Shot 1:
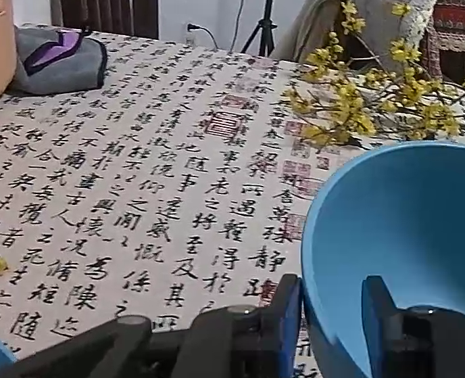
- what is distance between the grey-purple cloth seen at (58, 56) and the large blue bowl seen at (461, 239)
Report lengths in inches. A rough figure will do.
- 23in
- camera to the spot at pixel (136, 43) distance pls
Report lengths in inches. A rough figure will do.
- 30in
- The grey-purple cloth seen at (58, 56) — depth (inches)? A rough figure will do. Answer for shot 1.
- 26in
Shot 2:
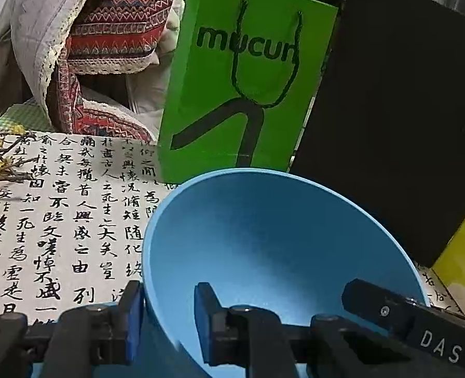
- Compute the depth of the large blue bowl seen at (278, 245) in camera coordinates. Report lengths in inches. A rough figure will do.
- 10in
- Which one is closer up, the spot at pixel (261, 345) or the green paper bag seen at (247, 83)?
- The spot at pixel (261, 345)
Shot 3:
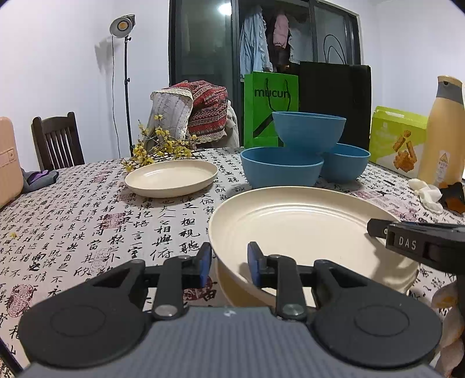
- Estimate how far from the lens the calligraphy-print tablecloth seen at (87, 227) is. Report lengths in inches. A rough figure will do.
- 12in
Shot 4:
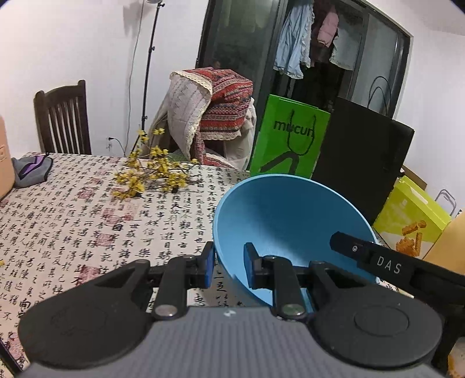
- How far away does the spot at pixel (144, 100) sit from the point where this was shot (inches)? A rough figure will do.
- 62in
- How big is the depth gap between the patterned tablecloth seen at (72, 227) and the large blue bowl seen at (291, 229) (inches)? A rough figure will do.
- 6in
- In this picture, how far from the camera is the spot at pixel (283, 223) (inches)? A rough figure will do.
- 9in
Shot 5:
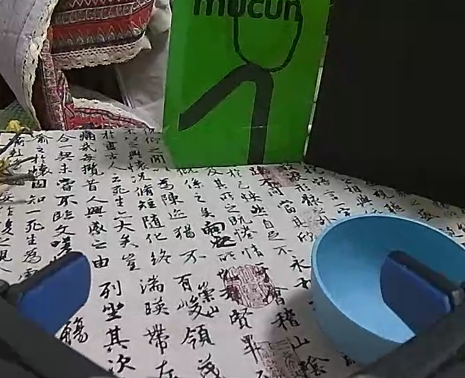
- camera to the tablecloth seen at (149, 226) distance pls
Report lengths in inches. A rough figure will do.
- 19in
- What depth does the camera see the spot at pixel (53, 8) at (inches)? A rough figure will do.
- 33in
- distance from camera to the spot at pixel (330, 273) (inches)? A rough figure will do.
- 15in
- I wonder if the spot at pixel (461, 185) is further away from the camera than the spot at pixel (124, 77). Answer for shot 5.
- No
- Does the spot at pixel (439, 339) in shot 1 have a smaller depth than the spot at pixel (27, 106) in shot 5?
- Yes
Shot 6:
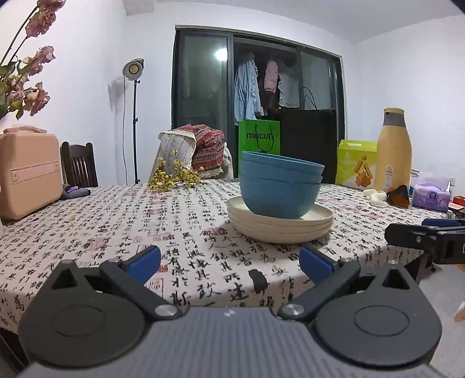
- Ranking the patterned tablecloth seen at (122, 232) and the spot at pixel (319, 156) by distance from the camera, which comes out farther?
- The spot at pixel (319, 156)
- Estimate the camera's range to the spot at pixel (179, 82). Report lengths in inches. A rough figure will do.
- 87in
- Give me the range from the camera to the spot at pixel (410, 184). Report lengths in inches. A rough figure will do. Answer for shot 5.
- 23in
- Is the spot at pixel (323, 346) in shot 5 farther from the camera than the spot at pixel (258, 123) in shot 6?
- No
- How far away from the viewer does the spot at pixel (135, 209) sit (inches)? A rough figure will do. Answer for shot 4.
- 19in
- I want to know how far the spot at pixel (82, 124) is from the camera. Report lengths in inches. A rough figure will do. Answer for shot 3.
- 48in
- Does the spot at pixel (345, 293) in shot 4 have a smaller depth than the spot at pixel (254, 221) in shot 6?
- Yes
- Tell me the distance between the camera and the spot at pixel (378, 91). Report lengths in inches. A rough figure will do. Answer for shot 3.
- 91in
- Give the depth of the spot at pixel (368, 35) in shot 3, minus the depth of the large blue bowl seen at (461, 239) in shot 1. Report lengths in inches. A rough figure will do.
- 69in
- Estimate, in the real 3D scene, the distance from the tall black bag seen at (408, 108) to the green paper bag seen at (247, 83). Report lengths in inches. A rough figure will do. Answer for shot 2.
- 8in
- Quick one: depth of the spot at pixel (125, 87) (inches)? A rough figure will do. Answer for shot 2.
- 45in
